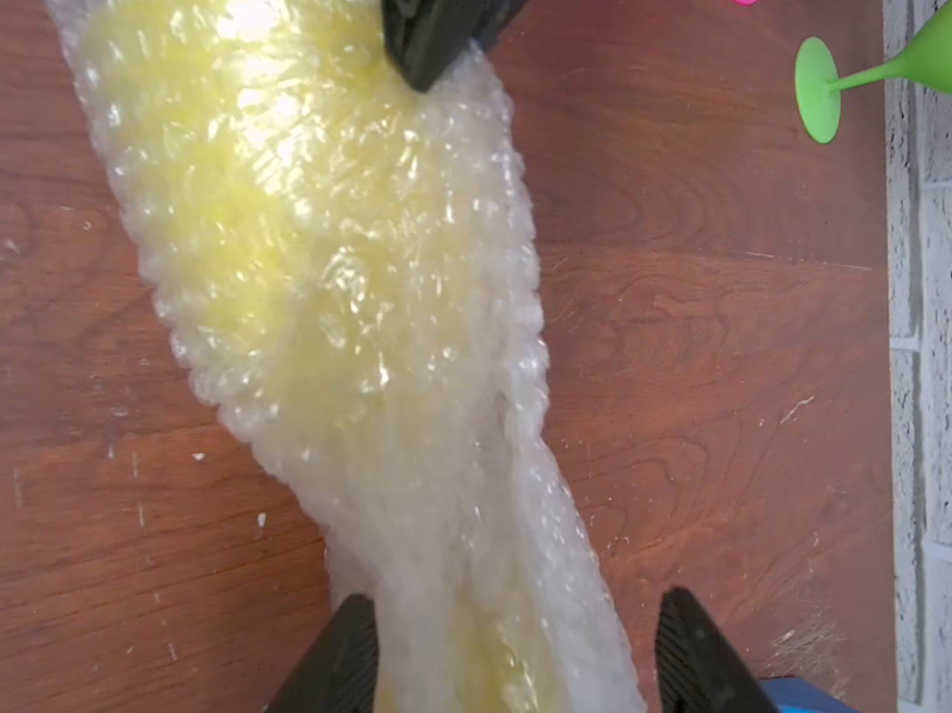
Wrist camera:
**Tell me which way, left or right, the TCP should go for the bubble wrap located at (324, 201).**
Confirmed: left.

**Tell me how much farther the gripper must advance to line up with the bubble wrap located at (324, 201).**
Close to 0.046 metres.

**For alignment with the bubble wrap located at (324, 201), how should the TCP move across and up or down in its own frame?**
Shift 0.045 metres left and 0.054 metres up.

